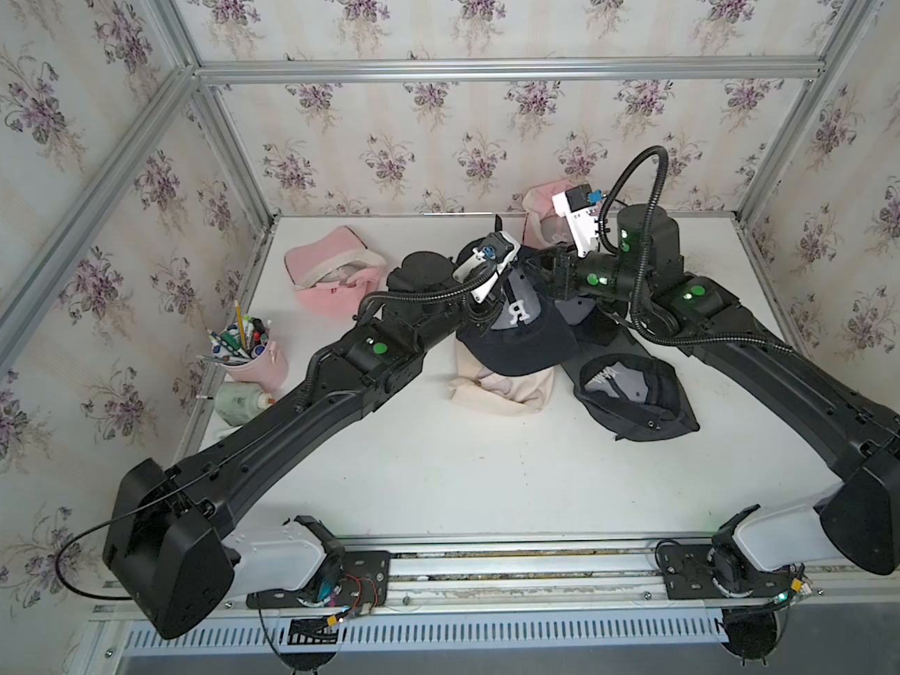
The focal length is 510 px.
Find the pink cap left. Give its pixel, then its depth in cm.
(333, 275), 111.5 cm
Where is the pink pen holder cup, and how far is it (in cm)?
(246, 350), 90.5 cm
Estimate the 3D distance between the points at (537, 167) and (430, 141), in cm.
25.5
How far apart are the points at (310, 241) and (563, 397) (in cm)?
68.4
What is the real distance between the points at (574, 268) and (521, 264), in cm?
9.1
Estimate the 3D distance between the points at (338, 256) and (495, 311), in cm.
60.8
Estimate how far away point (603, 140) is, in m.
1.153
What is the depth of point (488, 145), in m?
1.151
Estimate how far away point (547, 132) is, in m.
1.127
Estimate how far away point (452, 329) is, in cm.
63.0
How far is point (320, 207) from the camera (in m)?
1.259
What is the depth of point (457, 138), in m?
1.136
